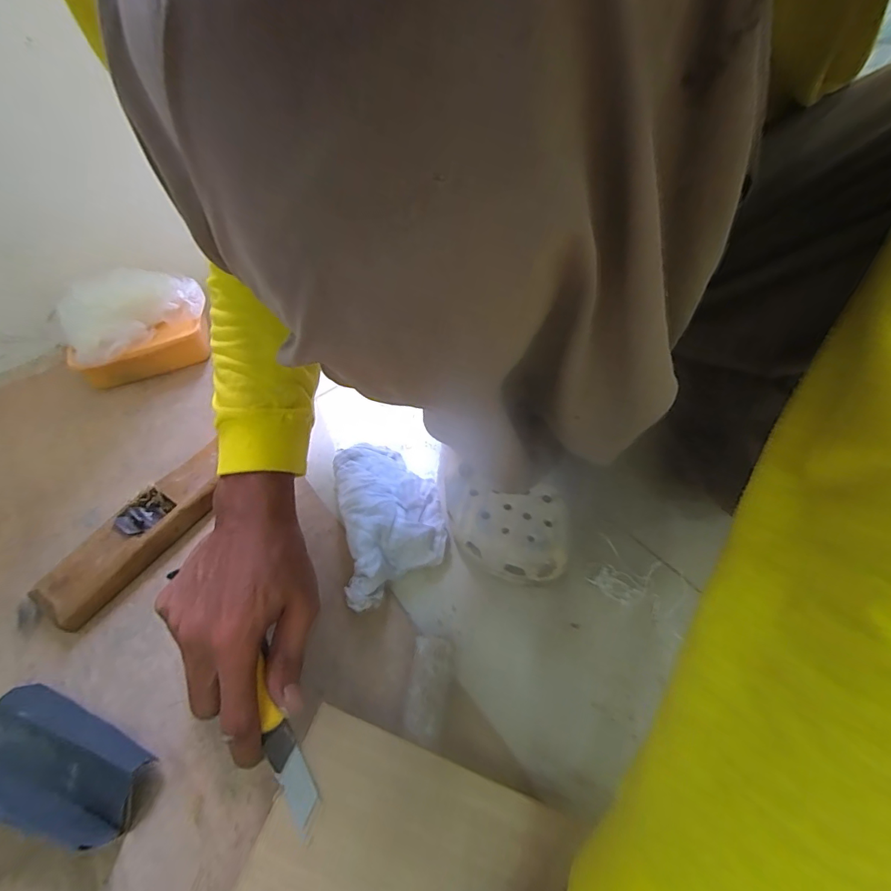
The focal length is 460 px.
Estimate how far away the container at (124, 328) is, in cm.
58.4
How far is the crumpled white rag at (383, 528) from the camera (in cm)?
44.2
